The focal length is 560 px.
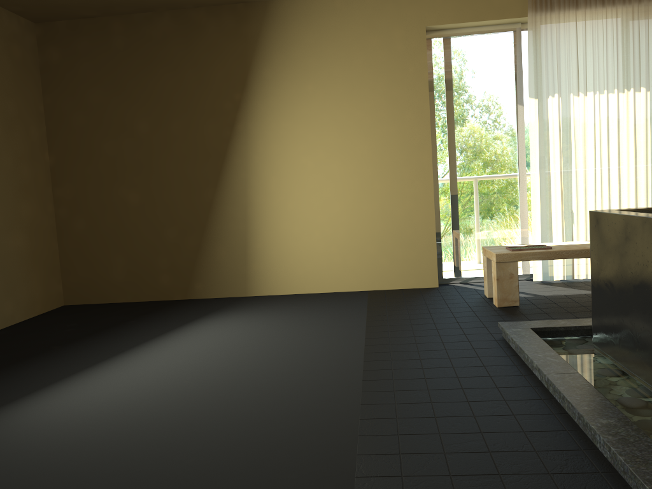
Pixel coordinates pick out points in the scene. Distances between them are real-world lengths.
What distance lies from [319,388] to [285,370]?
14.5 inches

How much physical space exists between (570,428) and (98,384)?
228 cm

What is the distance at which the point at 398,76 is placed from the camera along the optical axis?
197 inches

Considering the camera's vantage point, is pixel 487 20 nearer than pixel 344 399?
No

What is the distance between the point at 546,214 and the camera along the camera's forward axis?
16.3 ft

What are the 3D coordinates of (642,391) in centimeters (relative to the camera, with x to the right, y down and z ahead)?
(133, 66, 237)

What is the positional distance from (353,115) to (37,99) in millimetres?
2921

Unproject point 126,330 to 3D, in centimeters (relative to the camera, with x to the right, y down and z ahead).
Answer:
(-148, 71, 420)

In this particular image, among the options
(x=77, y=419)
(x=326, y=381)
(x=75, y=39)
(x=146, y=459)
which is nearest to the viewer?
(x=146, y=459)

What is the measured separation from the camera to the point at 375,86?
502 cm

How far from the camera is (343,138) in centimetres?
509

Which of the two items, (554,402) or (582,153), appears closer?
(554,402)

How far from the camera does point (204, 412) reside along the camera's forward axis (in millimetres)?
2500

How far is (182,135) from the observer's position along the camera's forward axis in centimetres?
521

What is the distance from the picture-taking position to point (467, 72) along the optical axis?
16.8ft

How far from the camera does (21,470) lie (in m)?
2.05

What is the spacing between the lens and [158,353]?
11.5 ft

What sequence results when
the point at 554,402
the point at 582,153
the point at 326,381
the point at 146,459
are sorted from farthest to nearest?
the point at 582,153 → the point at 326,381 → the point at 554,402 → the point at 146,459

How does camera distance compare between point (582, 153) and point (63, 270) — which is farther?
point (63, 270)

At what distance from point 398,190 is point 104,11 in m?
3.08

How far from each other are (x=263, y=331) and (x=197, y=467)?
1922 mm

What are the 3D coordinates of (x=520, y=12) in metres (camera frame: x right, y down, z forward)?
(1.68, -1.93, 4.86)

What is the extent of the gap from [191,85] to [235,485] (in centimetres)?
408
